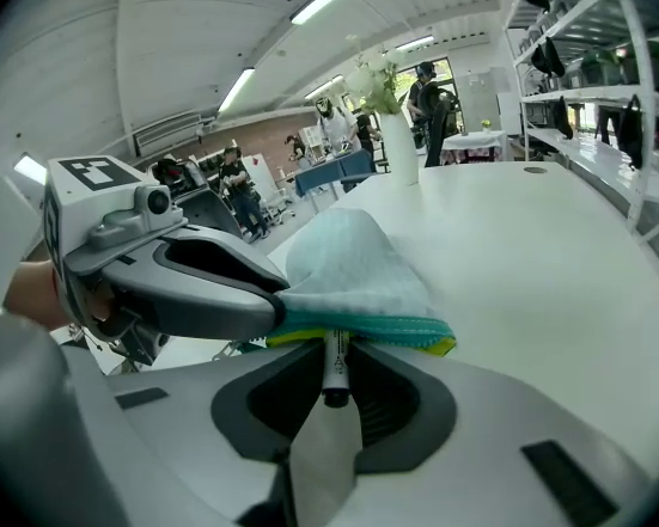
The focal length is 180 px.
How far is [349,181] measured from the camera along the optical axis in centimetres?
88.3

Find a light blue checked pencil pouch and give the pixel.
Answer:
(357,267)

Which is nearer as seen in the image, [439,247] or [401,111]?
[439,247]

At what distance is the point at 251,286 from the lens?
0.092 meters

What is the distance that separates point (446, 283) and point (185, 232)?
0.232m

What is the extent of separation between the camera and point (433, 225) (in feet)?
0.786

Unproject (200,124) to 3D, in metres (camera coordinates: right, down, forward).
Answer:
(-2.604, -2.685, 2.574)

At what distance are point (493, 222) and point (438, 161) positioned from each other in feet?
2.549

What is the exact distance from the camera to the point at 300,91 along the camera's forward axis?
324.6cm

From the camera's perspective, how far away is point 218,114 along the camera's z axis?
2.767 m

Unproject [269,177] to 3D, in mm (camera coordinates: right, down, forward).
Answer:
(-1400, -1974, 3821)

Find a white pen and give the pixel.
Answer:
(336, 365)

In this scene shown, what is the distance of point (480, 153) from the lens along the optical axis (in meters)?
1.487

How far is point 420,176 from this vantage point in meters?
0.435

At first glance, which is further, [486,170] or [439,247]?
[486,170]

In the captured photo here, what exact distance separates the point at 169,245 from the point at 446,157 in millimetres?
2432

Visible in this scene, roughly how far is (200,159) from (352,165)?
3202mm

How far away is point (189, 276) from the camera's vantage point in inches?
3.15

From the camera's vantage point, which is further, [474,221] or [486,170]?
[486,170]
